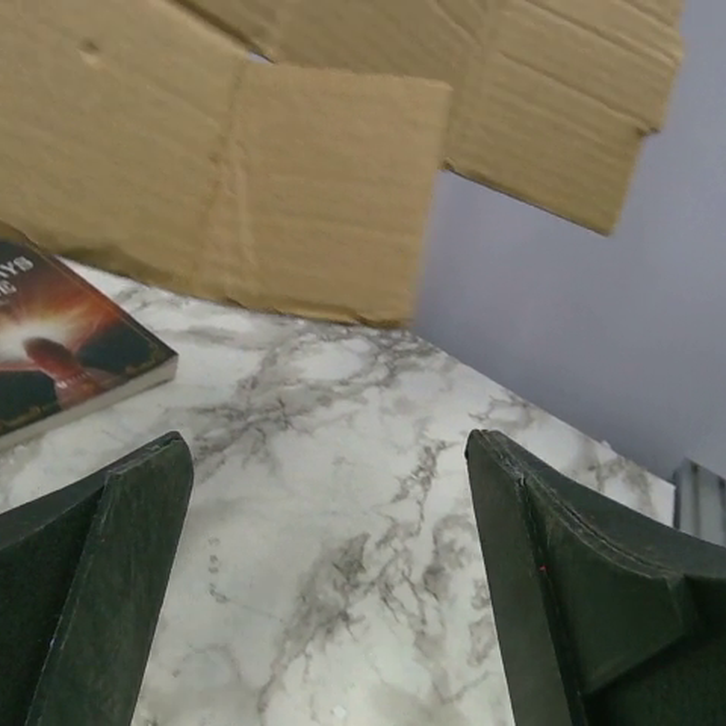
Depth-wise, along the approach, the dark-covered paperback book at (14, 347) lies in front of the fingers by 7.5 in.
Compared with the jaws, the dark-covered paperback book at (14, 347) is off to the left.
